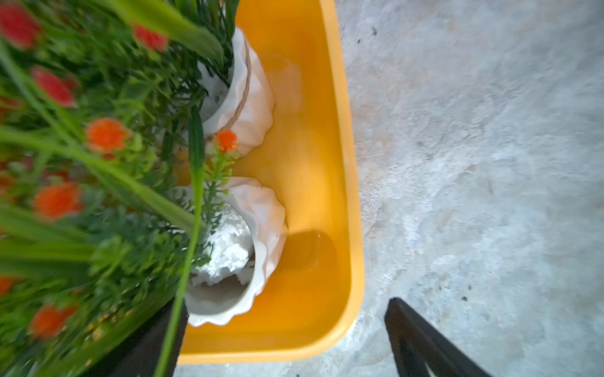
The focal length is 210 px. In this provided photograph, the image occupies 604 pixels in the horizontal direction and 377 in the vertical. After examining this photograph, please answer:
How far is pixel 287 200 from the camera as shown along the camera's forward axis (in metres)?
0.203

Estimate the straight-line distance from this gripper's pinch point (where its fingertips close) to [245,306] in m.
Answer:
0.046

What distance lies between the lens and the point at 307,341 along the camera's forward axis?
13.3cm

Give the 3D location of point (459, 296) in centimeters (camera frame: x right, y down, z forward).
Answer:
(15.2, 9.0, 18.8)

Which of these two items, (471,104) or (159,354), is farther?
(471,104)

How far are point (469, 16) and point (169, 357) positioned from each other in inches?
11.54

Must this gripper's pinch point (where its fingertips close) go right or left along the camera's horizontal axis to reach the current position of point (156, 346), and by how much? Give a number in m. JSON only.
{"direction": "left", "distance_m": 0.041}

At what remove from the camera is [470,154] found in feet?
0.604

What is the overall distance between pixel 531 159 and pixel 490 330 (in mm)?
142

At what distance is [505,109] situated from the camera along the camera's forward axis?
0.180 meters

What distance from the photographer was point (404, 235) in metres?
0.192

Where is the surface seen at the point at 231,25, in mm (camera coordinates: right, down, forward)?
(-29, -78, 109)

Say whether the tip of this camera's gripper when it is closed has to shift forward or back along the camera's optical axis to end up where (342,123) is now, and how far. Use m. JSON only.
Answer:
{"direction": "forward", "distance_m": 0.025}

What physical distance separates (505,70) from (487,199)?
103 mm

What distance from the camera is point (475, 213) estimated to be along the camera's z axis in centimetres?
18.5

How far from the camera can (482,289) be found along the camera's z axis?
0.186 meters

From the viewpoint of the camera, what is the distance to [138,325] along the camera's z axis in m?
0.070

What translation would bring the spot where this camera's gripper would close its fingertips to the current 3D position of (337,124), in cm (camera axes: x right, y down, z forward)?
(2.8, -8.6, 3.0)

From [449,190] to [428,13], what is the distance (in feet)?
0.478

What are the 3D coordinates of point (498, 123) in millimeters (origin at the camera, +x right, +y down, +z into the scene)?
(179, -52, 181)

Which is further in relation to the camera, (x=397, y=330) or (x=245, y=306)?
(x=245, y=306)

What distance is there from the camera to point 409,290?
0.193 meters

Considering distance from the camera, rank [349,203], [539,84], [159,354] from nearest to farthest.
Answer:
[159,354]
[349,203]
[539,84]

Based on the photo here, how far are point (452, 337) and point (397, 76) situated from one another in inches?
8.82

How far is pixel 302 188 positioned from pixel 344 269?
8.2 cm

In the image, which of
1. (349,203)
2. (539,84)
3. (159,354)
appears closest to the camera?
(159,354)
